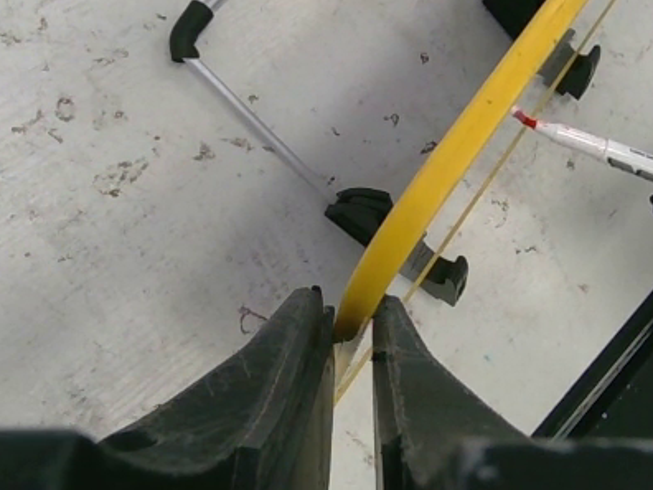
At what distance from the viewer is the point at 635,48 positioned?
420 mm

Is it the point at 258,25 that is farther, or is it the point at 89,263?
the point at 258,25

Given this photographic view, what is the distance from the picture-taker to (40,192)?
0.887 feet

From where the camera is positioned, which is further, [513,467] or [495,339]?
[495,339]

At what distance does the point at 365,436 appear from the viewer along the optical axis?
32.9 cm

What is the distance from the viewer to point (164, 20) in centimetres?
29.3

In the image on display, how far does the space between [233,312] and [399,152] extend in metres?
0.111

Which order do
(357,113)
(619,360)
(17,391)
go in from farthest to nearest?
(619,360), (357,113), (17,391)

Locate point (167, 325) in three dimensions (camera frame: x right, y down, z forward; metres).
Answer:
(-0.063, 0.032, 0.290)

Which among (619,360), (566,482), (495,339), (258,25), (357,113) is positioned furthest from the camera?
(619,360)

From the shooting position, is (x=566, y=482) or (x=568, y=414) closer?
(x=566, y=482)

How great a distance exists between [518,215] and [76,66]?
0.226 metres

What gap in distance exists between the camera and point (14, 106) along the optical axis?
26.7cm

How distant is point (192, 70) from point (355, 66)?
7.8 centimetres

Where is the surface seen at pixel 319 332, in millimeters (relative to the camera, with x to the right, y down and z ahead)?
(-1, 15, 126)

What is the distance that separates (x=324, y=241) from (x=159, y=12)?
0.118 metres

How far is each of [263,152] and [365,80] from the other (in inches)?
2.50

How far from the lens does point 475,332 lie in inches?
14.12

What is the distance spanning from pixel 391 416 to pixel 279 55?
254 mm

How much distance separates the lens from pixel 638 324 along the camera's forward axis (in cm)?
41.6

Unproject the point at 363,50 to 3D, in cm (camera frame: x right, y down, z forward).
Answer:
(1.8, -9.2, 33.4)

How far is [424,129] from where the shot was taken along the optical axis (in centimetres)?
34.8

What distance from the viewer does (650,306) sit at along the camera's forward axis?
421 mm
